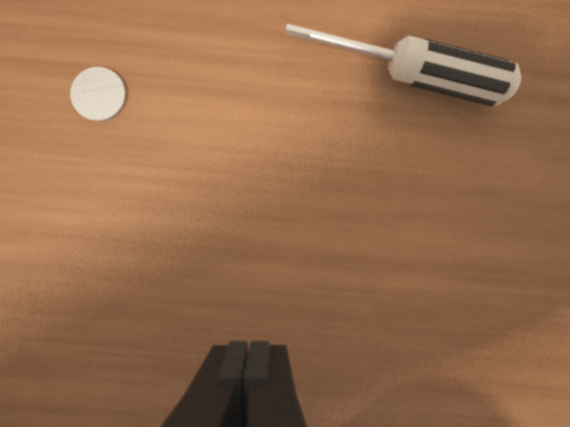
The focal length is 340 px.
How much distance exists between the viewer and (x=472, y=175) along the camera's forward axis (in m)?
0.139

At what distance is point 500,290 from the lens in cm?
13.8

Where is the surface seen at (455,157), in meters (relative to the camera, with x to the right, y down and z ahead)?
(0.070, -0.023, 0.140)

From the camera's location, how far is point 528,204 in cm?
14.0

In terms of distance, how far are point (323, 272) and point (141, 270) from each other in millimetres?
74

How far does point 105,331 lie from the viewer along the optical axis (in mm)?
136

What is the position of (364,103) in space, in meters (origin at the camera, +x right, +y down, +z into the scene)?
(0.033, -0.045, 0.140)

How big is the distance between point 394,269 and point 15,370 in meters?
0.157

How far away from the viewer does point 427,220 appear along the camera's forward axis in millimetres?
139

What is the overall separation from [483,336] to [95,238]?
0.162m

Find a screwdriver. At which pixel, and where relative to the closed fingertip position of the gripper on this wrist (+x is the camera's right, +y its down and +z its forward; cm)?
[435, 66], offset (6.6, -10.5, 2.1)

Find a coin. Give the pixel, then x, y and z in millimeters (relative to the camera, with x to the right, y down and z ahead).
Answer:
(98,93), at (-75, -48, 136)

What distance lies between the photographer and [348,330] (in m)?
0.137

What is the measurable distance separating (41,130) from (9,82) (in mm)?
24

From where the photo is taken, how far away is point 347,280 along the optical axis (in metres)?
0.138

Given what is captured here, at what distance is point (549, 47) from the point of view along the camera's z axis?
14.1 cm
